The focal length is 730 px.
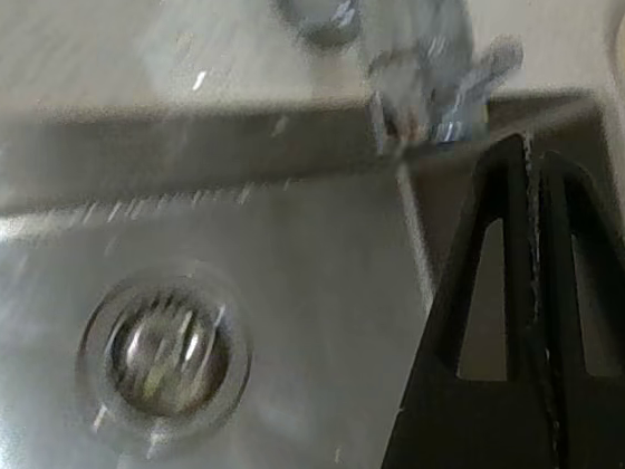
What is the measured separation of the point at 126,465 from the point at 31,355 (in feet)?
0.307

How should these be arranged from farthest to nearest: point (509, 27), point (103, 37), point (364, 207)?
point (364, 207), point (509, 27), point (103, 37)

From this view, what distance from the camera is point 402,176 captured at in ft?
2.208

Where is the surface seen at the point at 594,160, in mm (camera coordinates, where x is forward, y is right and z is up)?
(518, 211, 56)

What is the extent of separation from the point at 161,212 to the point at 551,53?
29.4 centimetres

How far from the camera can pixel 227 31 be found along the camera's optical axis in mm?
317

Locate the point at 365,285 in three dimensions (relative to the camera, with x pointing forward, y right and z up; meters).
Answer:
(0.637, 0.048, -0.043)

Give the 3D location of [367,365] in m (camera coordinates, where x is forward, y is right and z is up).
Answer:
(0.628, 0.049, -0.111)

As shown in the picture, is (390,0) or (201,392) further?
(201,392)

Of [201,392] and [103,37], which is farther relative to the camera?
[201,392]

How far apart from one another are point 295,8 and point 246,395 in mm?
319

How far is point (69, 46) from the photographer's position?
0.917 feet

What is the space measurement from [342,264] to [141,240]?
17.3 cm

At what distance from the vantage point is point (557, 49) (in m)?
0.483

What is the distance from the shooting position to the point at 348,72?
351 millimetres

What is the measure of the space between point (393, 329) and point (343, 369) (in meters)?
0.063

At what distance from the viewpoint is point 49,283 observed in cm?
49.0

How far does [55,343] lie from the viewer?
0.488 metres

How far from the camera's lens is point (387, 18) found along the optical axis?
0.298 m

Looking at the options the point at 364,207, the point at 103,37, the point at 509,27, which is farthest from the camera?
the point at 364,207

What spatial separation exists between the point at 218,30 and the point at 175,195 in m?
0.237

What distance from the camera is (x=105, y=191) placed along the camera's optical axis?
47.1cm
